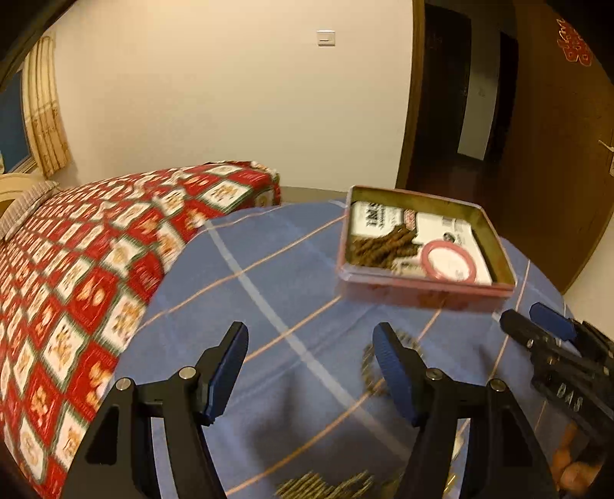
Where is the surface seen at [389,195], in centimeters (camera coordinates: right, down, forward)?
(10.8, -9.2, 29.5)

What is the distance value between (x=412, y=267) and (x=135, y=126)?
6.513 feet

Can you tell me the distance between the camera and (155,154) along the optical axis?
135.0cm

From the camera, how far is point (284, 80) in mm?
963

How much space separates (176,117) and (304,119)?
0.86 m

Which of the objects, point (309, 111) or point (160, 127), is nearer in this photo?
point (309, 111)

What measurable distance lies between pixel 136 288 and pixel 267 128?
4.080 ft

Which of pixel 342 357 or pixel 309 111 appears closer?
pixel 342 357

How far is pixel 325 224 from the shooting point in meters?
0.31

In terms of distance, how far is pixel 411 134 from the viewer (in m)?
1.06

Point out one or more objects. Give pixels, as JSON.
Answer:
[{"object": "loose beaded strand", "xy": [368, 365]}]

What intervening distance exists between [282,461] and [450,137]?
3197 mm

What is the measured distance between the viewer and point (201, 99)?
41.65 inches

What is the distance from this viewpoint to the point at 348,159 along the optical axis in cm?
124.7

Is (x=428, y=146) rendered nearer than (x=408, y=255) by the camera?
No

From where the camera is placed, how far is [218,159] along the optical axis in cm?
135.3

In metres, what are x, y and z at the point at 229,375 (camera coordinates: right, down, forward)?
(-0.032, 0.044, 0.083)

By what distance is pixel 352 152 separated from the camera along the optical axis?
3.987 ft
